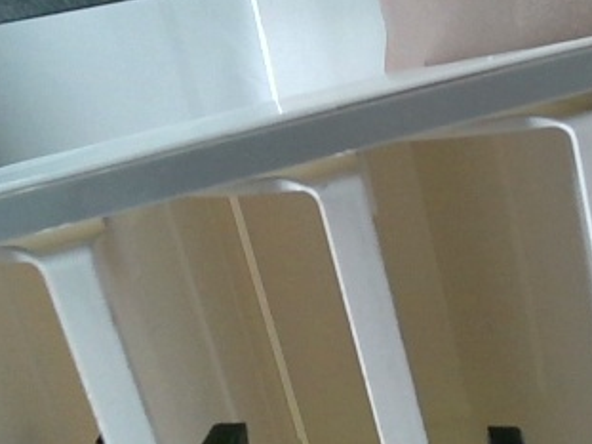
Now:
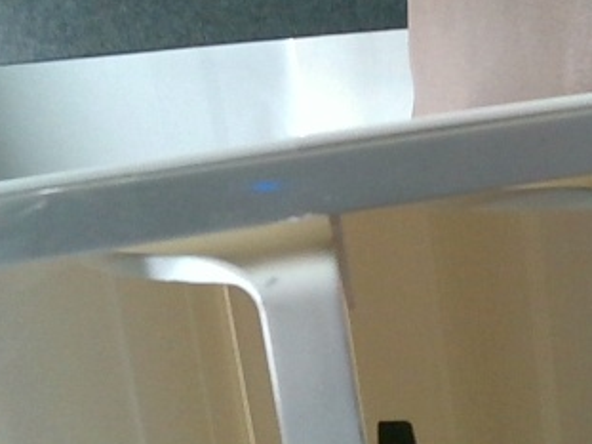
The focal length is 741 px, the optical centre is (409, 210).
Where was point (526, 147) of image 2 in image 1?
[486, 96]
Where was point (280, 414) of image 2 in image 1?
[338, 290]
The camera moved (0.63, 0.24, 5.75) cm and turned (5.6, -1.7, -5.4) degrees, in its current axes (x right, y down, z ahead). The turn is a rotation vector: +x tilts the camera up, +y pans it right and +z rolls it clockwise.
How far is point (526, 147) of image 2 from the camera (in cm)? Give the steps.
Same point in image 1: (486, 96)
Lens distortion: small
With the camera's turn undone = (486, 96) rotated by (-5.6, 1.7, 5.4) degrees = (514, 178)
Parallax in y = 178 - 147 = 31 px
Pixels from centre = 178 - 210 = -32 px
Depth = (focal length * move down - pixels from centre * move ahead) / parallax = (741 * 0.24 - (-32) * 5.75) / 31 = (177.84 - (-184)) / 31 = 361.84 / 31 = 11.7 cm
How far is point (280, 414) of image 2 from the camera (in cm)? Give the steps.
Same point in image 1: (338, 290)
Lens distortion: small
With the camera's turn undone = (338, 290) rotated by (-5.6, 1.7, 5.4) degrees = (348, 358)
Parallax in x = 348 - 280 = 68 px
Pixels from centre = 348 - 409 = -61 px
Depth = (focal length * move right - pixels from centre * move ahead) / parallax = (741 * 0.63 - (-61) * 5.75) / 68 = (466.83 - (-350.75)) / 68 = 817.58 / 68 = 12.0 cm
